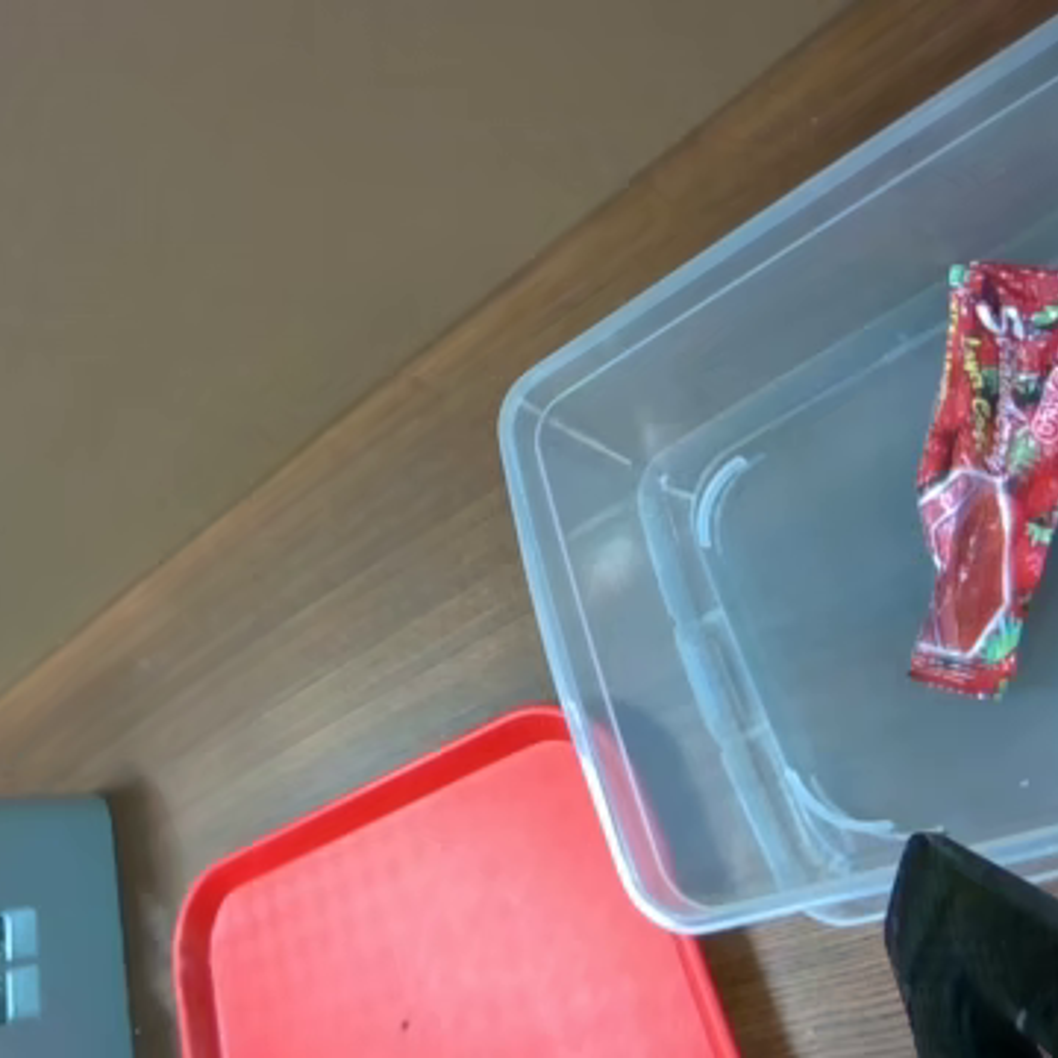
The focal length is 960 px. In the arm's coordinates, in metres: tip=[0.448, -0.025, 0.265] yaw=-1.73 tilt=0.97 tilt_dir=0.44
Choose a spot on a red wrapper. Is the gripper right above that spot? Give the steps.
Red wrapper: at (1038, 318)
Where the gripper would land: (985, 858)
Error right in the picture ≈ 0.045 m
Error up in the picture ≈ 0.160 m
Picture right, in the arm's axes = (cos(yaw), sin(yaw)) = (cos(-1.73), sin(-1.73)) = (-0.159, -0.987)
Picture up, in the arm's axes = (-sin(yaw), cos(yaw)) = (0.987, -0.159)
Move = error right × picture right + error up × picture up = 0.045 × (-0.159, -0.987) + 0.160 × (0.987, -0.159) = (0.151, -0.070) m
New position = tip + move = (0.448, -0.025) + (0.151, -0.070) = (0.599, -0.095) m
Length of the move = √(0.151² + (-0.070)²) = 0.166 m
Lined up (within 0.02 m)? 0.166 ≥ 0.02, so no
